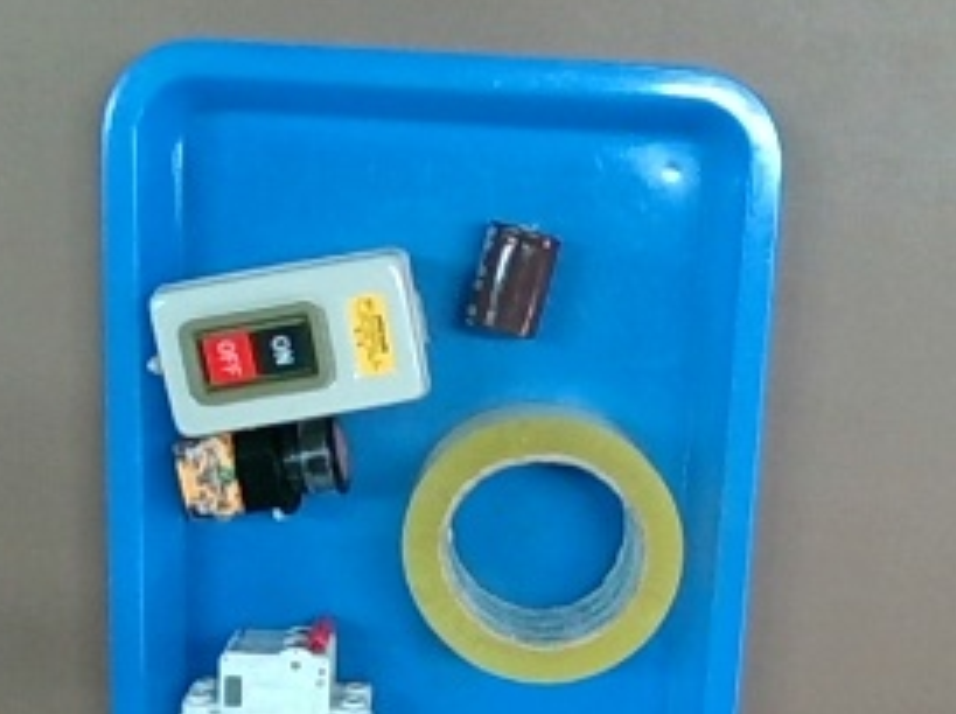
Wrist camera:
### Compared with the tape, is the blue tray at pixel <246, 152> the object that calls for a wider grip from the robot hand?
yes

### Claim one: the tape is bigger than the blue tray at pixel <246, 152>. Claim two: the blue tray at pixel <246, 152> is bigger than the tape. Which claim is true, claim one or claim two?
claim two

